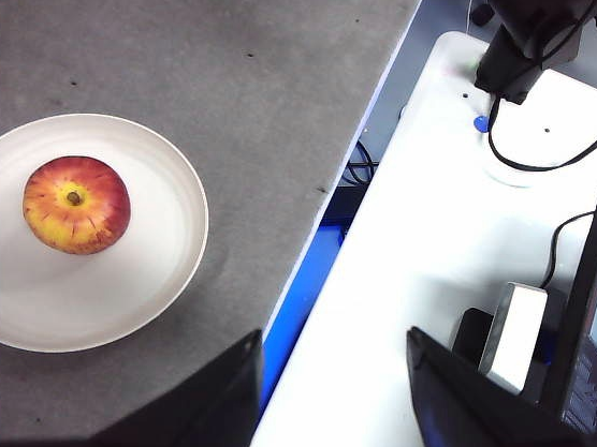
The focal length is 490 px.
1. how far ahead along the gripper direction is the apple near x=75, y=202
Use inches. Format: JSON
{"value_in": 9.0}
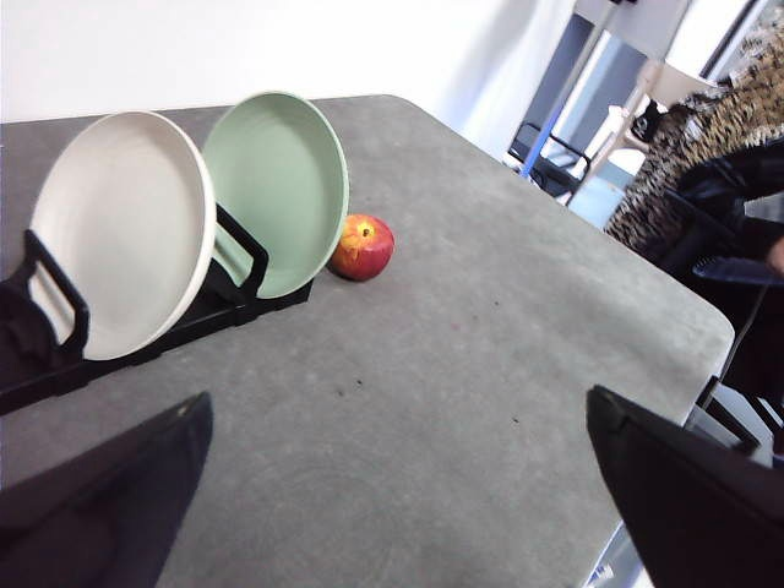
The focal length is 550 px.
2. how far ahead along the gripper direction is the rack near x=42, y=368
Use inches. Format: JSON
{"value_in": 10.4}
